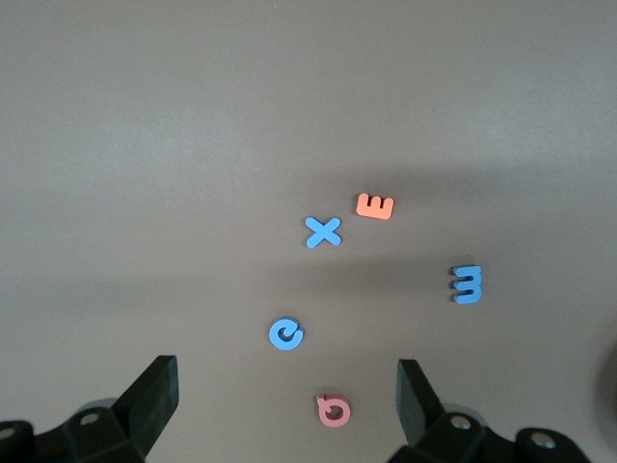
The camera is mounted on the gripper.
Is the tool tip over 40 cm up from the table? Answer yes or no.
No.
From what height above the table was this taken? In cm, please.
35.1 cm.
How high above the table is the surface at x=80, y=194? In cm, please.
0.0 cm.
